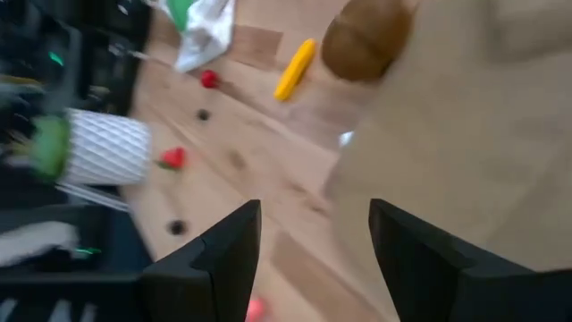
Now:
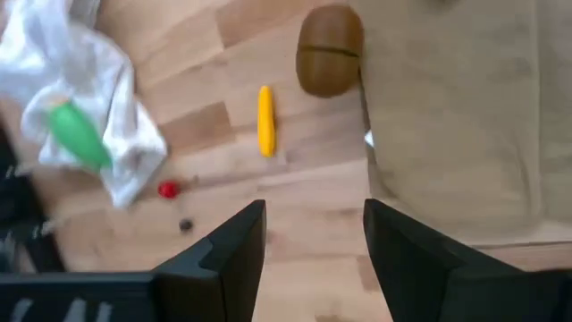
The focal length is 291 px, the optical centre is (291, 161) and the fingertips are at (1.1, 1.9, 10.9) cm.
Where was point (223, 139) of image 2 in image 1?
[263, 65]
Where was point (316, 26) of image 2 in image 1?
[362, 3]
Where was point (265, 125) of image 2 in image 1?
[290, 72]
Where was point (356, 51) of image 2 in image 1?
[386, 51]
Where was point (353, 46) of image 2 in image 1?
[384, 44]
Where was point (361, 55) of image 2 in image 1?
[396, 59]
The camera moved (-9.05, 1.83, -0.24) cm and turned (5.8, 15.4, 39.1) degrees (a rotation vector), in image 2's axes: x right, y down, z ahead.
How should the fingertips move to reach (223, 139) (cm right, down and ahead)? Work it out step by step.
Same point in image 1: (263, 65)
Lens distortion: small
With the camera's turn undone = (263, 65) rotated by (-5.8, -15.4, -39.1) degrees = (138, 156)
Disparity in x = 138 - 223 = -85 px
Pixels from centre = 138 - 291 = -153 px
Depth = (focal length · move right - pixels from centre · move ahead) / disparity = (291 · (-9.05) - (-153) · (-0.24)) / (-85) = (-2633.55 - 36.72) / (-85) = -2670.27 / (-85) = 31.4 cm
Right of the camera = (x - centre x) · depth / focal length = (223 - 291) · 31.4 / 291 = -7.3 cm
Down from the camera = (y - centre y) · depth / focal length = (139 - 161) · 31.4 / 291 = -2.4 cm
From the fingertips = (right, down, depth) - fingertips = (-7.3, -2.4, 31.4) - (1.1, 1.9, 10.9) = (-8.4, -4.3, 20.5) cm
Between the fingers? no
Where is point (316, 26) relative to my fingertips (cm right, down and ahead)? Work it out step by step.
Same point in image 1: (362, 3)
Lens distortion: small
With the camera's turn undone = (362, 3) rotated by (-5.8, -15.4, -39.1) degrees = (185, 51)
Disparity in x = 185 - 316 = -131 px
Pixels from centre = 185 - 291 = -106 px
Depth = (focal length · move right - pixels from centre · move ahead) / disparity = (291 · (-9.05) - (-106) · (-0.24)) / (-131) = (-2633.55 - 25.44) / (-131) = -2658.99 / (-131) = 20.3 cm
Right of the camera = (x - centre x) · depth / focal length = (316 - 291) · 20.3 / 291 = 1.7 cm
Down from the camera = (y - centre y) · depth / focal length = (26 - 161) · 20.3 / 291 = -9.4 cm
From the fingertips = (right, down, depth) - fingertips = (1.7, -9.4, 20.3) - (1.1, 1.9, 10.9) = (0.6, -11.3, 9.4) cm
Between the fingers? no
